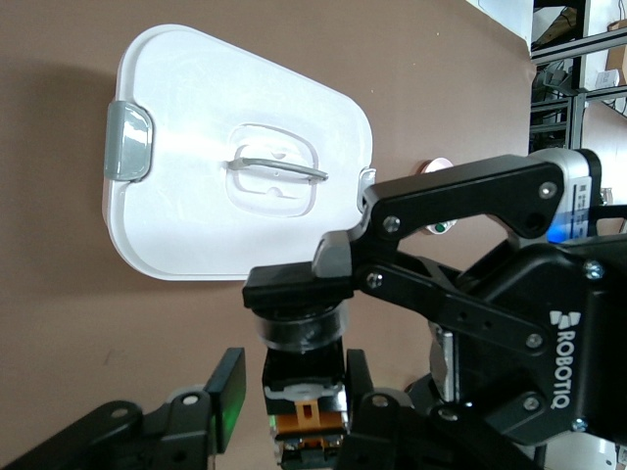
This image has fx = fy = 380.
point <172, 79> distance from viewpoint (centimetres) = 33.7
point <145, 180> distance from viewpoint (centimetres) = 32.8
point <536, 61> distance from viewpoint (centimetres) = 125.4
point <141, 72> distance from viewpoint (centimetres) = 31.9
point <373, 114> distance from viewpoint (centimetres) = 75.0
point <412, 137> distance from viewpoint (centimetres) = 84.3
